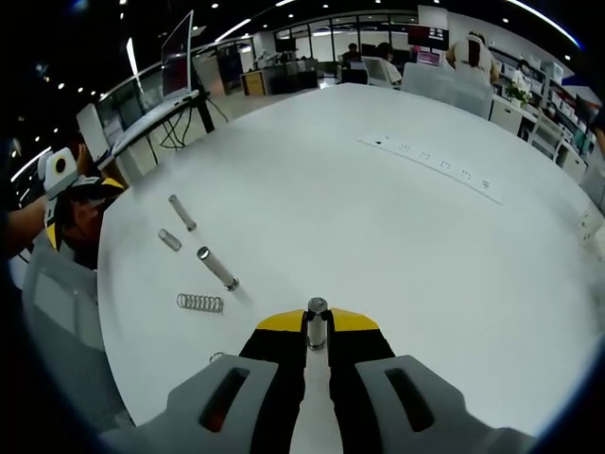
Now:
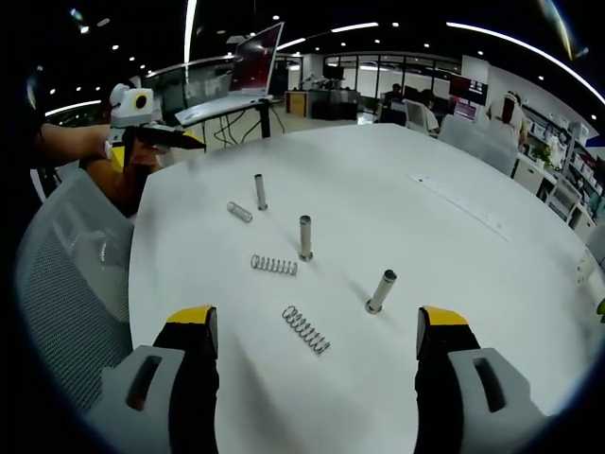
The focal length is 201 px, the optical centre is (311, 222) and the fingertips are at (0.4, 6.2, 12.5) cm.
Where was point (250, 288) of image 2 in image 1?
[184, 331]
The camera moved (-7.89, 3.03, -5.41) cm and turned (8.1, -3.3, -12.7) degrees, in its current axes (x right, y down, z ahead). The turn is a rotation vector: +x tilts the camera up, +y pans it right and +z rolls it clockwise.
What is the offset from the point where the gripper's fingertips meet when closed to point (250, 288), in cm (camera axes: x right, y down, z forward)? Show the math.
In image 1: (184, 331)
Lens distortion: too large to triangulate
Estimated depth ~ 20.1 cm
Right of the camera ~ -6.5 cm
Down from the camera ~ 7.0 cm
Offset = (right, down, depth) - fingertips = (-6.5, 7.0, 20.1) - (0.4, 6.2, 12.5) = (-6.9, 0.8, 7.6) cm
Would closing now pinch that exact spot? no
